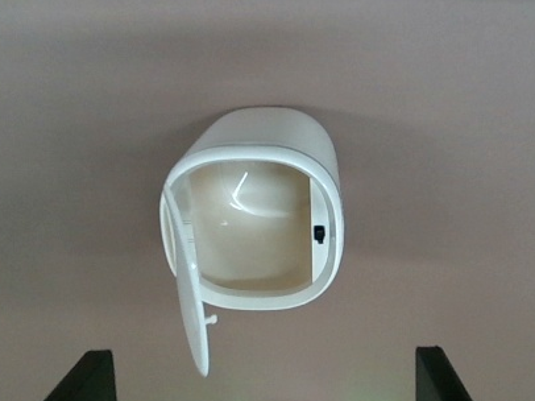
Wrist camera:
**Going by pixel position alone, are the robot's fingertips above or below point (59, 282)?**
In the image, the robot's fingertips are below point (59, 282).

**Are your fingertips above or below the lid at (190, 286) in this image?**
In the image, the fingertips are below the lid at (190, 286).

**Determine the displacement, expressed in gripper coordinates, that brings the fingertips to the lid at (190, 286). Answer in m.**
Go 0.067 m to the left, 0.051 m down and 0.183 m forward.

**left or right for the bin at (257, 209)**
I'd say left.

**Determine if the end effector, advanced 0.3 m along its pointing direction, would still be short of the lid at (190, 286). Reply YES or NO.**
NO

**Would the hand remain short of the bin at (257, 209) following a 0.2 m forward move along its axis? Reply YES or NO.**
YES

